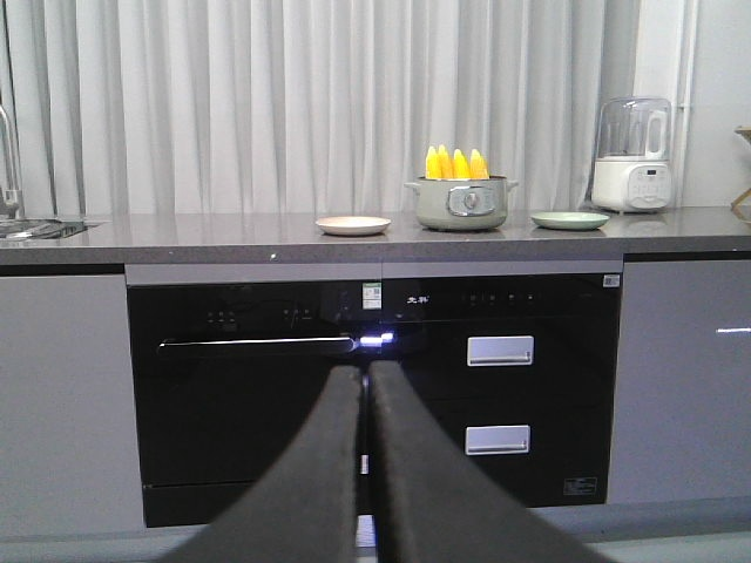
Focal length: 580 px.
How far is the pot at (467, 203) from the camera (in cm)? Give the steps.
True size ≈ 23.7 cm
Edge pixels: (417, 204), (507, 203)
Apparent size = √((507 - 417)² + (204 - 203)²) = 90 px
Distance = focal length · true size / apparent size = 580 · 23.7 / 90 = 152.7 cm
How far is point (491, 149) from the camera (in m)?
1.999
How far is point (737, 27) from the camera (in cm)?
179.9
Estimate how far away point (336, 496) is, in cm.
7.1
